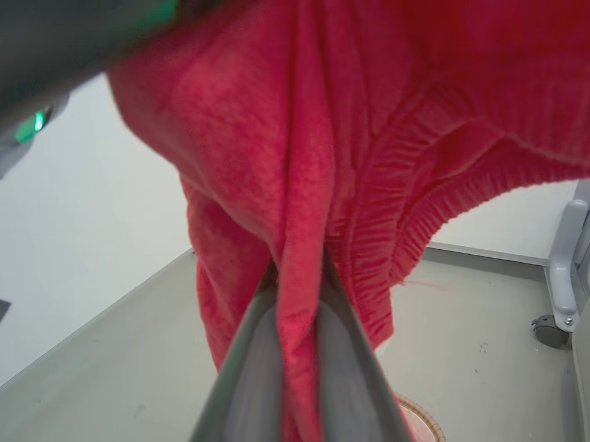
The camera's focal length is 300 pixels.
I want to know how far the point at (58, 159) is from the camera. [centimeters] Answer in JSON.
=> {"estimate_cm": 60.3}
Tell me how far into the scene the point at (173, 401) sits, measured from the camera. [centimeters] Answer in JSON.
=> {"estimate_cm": 59.6}
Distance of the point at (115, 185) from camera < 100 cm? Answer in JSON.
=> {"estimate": true}
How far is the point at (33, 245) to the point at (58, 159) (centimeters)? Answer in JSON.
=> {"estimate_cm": 18.5}
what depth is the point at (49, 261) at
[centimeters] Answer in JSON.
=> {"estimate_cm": 62.4}
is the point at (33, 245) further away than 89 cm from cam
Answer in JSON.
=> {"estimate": false}
